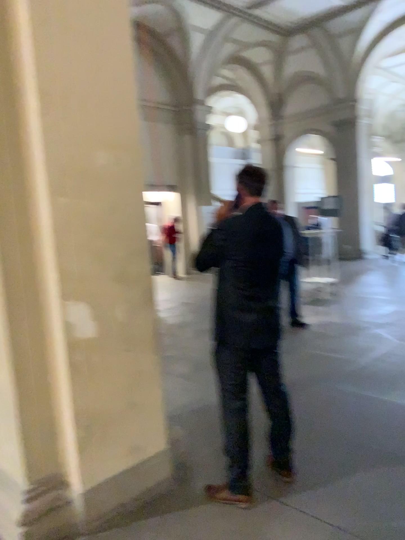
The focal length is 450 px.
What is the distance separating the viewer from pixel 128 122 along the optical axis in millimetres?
2367

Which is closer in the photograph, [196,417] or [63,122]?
[63,122]

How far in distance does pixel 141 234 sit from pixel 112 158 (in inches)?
16.7

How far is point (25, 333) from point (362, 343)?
12.6 feet

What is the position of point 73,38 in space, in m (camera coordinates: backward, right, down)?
(-2.15, -0.62, -1.10)

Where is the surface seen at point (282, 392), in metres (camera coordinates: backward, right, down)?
(-2.55, 0.45, 0.70)

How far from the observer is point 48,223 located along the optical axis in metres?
2.09

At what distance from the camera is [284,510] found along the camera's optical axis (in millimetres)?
2287

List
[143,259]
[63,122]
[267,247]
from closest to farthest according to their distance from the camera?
[63,122] → [267,247] → [143,259]

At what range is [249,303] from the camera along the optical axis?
2305 mm

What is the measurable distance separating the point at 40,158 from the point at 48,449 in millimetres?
1436

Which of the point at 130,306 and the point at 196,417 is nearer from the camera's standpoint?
the point at 130,306

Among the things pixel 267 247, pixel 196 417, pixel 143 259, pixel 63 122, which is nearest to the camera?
pixel 63 122

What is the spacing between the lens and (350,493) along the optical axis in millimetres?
2398

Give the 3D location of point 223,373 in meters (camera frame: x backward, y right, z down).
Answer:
(-2.33, 0.11, 0.54)

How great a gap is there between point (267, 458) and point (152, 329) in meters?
1.09

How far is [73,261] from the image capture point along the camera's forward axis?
2.18m

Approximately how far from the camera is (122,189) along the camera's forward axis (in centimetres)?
235

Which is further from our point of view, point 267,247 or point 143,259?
point 143,259

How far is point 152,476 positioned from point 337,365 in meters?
2.46

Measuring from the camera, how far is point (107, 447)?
2326mm

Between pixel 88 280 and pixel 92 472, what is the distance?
971mm

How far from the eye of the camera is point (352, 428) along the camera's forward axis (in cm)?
311
